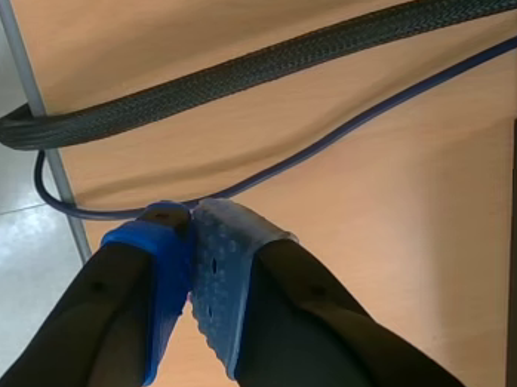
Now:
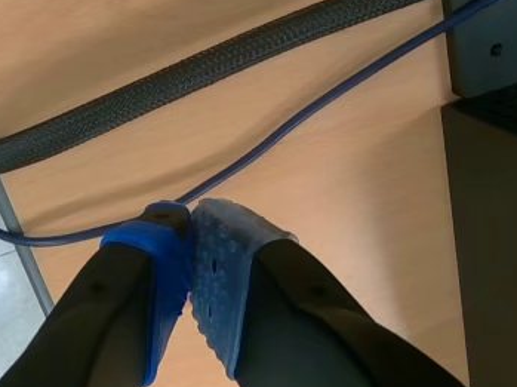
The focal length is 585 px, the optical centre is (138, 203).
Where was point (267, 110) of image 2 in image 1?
[330, 107]
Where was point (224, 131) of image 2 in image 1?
[284, 124]
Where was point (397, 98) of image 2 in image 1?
[469, 106]
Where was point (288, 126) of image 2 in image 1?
[349, 125]
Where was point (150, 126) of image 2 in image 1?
[209, 113]
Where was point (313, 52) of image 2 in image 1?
[385, 52]
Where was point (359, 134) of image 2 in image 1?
[423, 138]
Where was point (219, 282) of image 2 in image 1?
on the gripper
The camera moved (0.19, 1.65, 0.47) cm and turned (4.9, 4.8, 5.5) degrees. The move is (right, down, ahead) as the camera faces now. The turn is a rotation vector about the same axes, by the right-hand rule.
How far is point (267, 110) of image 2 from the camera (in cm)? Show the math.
Same point in image 1: (330, 107)
Lens distortion: small
With the camera's turn undone = (330, 107) rotated by (-4.9, -4.8, -5.5) degrees = (268, 144)
Parallax in y = 144 - 110 = 34 px
Pixels from centre = 144 - 203 = -59 px
Depth = (focal length * move down - pixels from centre * move ahead) / parallax = (585 * 1.65 - (-59) * 0.47) / 34 = (965.25 - (-27.73)) / 34 = 992.98 / 34 = 29.2 cm
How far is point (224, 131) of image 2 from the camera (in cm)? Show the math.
Same point in image 1: (284, 124)
Lens distortion: small
With the camera's turn undone = (284, 124) rotated by (-4.9, -4.8, -5.5) degrees = (226, 164)
Parallax in y = 164 - 131 = 33 px
Pixels from centre = 164 - 203 = -39 px
Depth = (focal length * move down - pixels from centre * move ahead) / parallax = (585 * 1.65 - (-39) * 0.47) / 33 = (965.25 - (-18.33)) / 33 = 983.58 / 33 = 29.8 cm
